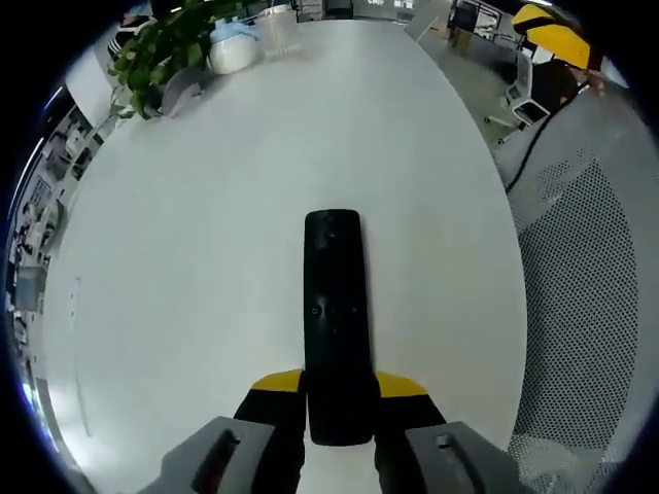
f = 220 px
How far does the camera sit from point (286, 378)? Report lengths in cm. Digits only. 9.4
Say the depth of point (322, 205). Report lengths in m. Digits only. 0.165
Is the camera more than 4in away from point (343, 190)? Yep.
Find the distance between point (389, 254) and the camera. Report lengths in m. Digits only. 0.151
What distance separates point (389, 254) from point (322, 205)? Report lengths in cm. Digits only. 6.4
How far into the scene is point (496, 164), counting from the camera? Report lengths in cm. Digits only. 17.7
